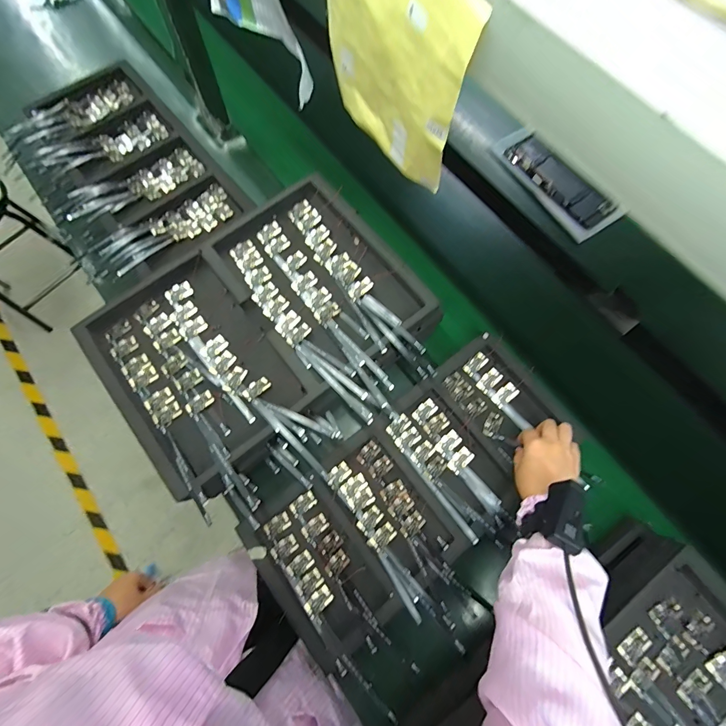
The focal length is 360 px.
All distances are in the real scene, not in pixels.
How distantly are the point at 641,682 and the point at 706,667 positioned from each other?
77 millimetres

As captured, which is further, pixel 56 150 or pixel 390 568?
pixel 56 150

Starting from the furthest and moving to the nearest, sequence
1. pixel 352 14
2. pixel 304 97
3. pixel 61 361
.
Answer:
pixel 61 361
pixel 304 97
pixel 352 14

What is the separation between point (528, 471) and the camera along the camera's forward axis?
0.47 m

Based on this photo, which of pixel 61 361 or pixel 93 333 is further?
pixel 61 361

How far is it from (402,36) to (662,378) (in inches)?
28.09

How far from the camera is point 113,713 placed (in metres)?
0.22

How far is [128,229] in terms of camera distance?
616 millimetres

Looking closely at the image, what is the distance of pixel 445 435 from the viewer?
0.56 meters

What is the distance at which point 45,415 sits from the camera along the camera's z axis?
1.31 meters

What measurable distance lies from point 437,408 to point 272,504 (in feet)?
0.93

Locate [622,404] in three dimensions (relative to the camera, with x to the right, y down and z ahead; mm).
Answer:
(498, 79, 701)

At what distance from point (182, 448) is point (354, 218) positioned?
414 mm

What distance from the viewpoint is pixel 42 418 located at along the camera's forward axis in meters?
1.31

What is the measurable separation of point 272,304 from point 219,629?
41.1cm

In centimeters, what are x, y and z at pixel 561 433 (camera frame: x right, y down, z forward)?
(26.9, 9.6, 49.4)

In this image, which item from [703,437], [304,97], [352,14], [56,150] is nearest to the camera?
[352,14]

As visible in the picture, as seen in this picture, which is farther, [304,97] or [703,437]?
[703,437]

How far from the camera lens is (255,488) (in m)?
0.52

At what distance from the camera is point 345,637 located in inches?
19.00

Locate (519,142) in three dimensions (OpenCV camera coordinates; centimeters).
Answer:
(33.9, -47.8, 79.1)

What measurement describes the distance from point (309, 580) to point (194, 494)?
206 millimetres

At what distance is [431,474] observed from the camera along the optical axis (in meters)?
0.55
